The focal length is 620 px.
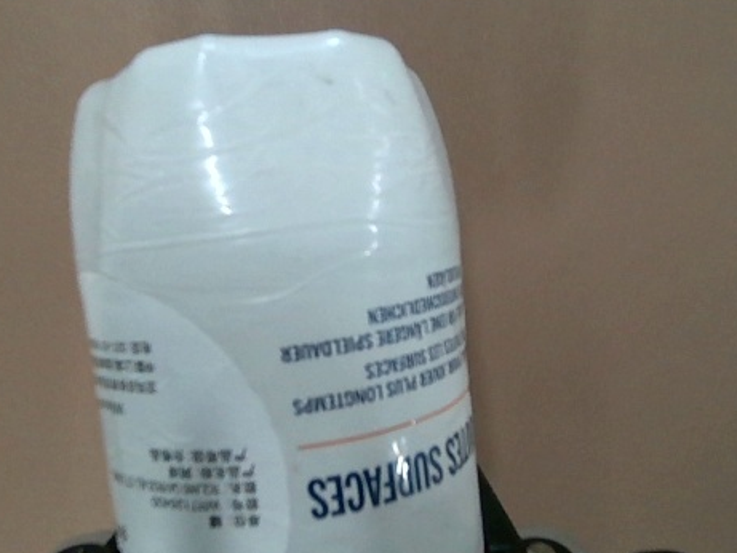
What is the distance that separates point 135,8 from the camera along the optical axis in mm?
220

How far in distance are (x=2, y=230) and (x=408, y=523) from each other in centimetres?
20.5

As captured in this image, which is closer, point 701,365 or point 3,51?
point 3,51

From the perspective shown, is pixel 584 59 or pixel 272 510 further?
pixel 584 59

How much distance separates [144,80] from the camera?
0.321 ft

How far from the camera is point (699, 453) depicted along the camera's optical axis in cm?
26.4

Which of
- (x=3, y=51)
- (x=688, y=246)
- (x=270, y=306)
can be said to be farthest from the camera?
(x=688, y=246)

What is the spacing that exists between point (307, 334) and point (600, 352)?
18.9 cm

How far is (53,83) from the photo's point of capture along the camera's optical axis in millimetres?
224

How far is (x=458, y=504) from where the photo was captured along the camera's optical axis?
0.359ft

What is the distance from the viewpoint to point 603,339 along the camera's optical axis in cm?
25.1

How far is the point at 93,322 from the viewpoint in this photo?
0.335 ft

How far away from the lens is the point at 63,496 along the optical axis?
0.257 meters

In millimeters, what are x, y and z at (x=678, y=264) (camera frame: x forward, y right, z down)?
(246, 124, -5)

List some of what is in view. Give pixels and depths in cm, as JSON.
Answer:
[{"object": "can", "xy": [274, 339], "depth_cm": 9.5}]

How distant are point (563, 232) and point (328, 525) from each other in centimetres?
17.6

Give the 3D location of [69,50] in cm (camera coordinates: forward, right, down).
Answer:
(22.2, -10.9, -8.3)
